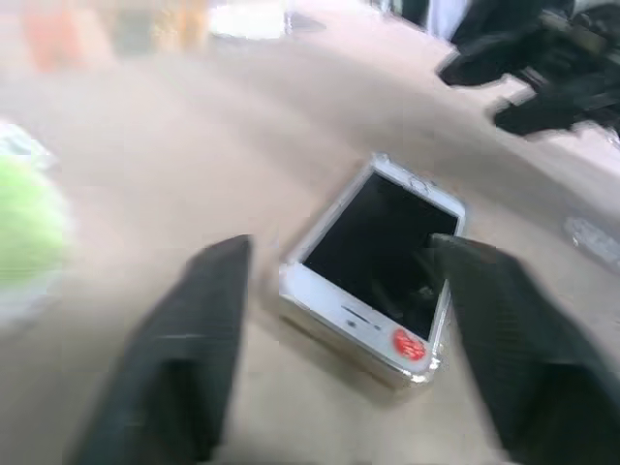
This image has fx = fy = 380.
Does the camera see the surface at (557, 29) from a shorter distance than the surface at (307, 432)? Answer yes or no.
No.
distance camera the surface at (20, 122)
14.8 centimeters.
The surface at (387, 398) or the surface at (308, 153): which one is nearer the camera?
The surface at (387, 398).
Need the farther of the surface at (271, 134) and the surface at (427, 415) from the camera.
The surface at (271, 134).
